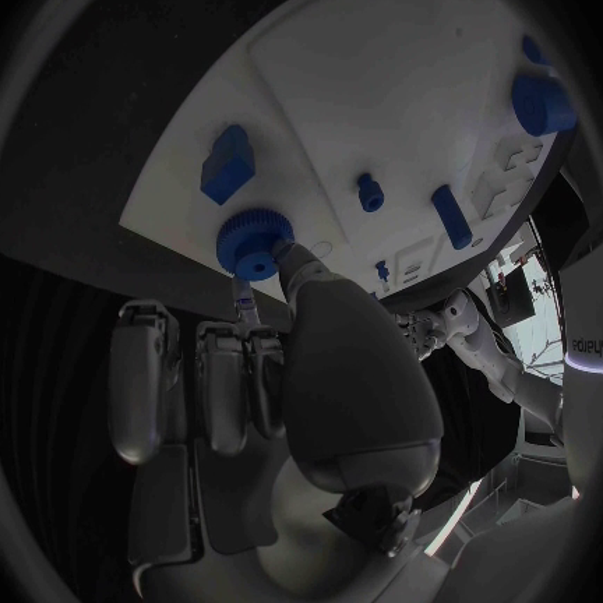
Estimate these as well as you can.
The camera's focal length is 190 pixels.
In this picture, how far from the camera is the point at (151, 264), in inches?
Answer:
5.1 in
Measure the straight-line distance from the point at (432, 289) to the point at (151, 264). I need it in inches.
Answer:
22.8 in
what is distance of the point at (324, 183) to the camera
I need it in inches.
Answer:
3.7 in
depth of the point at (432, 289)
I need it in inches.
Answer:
17.4 in
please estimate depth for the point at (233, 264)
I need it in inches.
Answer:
5.3 in
